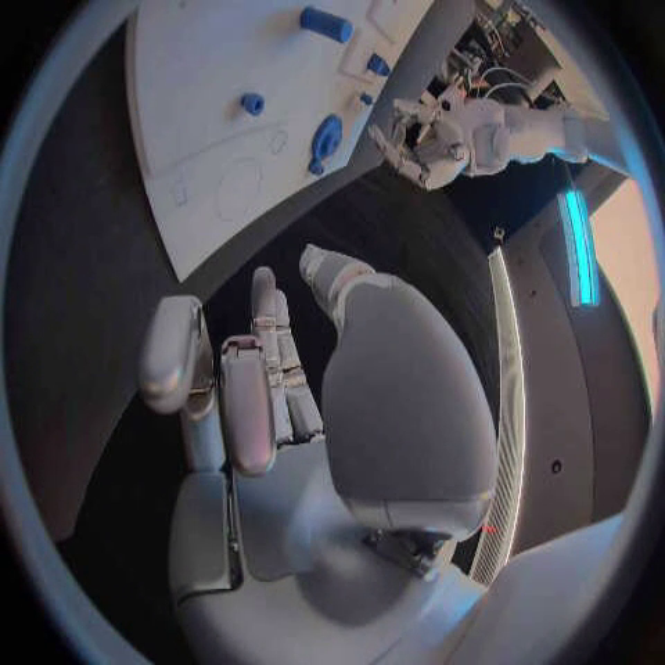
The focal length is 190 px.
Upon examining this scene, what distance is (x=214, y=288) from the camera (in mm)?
258

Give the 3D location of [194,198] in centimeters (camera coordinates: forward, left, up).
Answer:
(12.2, 11.5, 9.3)

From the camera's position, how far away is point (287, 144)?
0.18 meters

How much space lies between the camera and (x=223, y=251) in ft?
0.75

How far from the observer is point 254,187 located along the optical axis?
7.29 inches

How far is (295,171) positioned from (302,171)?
0.02 metres

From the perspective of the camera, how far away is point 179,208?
113 mm

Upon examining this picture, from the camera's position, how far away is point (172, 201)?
0.336ft

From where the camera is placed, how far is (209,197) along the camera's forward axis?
5.41 inches

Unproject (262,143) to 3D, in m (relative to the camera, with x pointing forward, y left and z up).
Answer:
(0.146, 0.066, 0.154)

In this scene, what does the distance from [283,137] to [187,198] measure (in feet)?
0.39

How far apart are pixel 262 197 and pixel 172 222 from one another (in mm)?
127

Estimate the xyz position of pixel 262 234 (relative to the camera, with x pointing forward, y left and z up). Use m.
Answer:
(0.296, 0.112, 0.135)

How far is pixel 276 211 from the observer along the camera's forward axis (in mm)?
282

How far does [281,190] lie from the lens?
0.781ft
